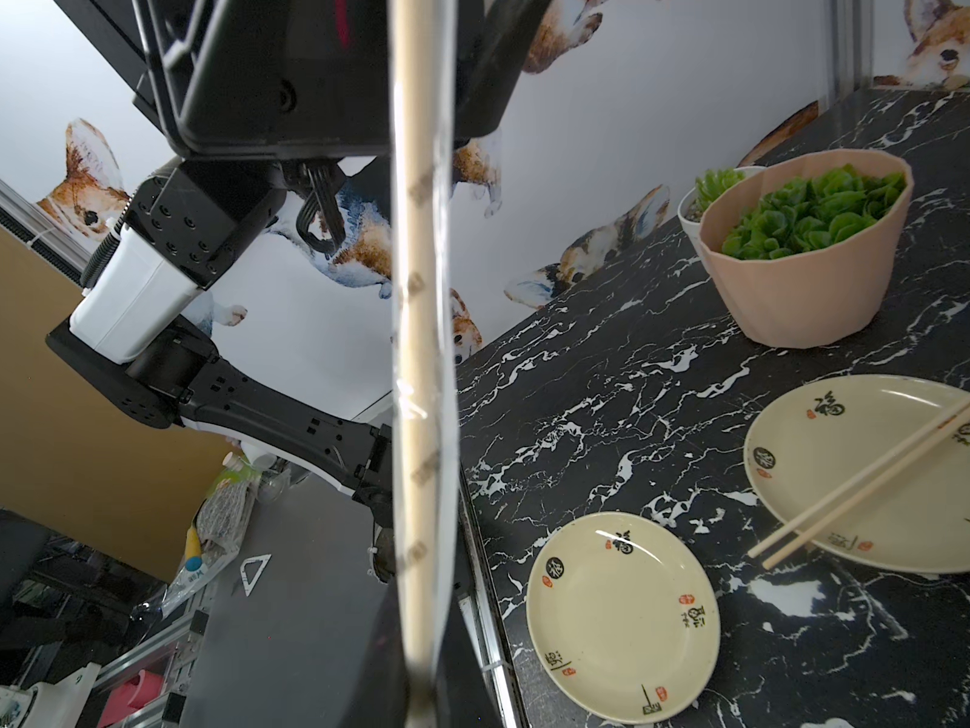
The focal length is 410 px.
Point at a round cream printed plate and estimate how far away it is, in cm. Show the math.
Position in the image: (621, 602)
Opposite edges: (527, 617), (718, 617)
Span in the image = 718 - 527 = 191 px
True span ≈ 14.8 cm
Distance from the camera = focal length × true span / span in the image = 410 × 14.8 / 191 = 31.8 cm
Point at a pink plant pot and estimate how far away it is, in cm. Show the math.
Position in the image: (799, 301)
Opposite edges: (783, 162), (857, 330)
Span in the image = √((857 - 783)² + (330 - 162)²) = 184 px
True span ≈ 15.7 cm
Distance from the camera = focal length × true span / span in the image = 410 × 15.7 / 184 = 35.0 cm
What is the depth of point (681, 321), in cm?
49.0
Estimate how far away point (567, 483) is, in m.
0.449
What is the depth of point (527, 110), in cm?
55.8
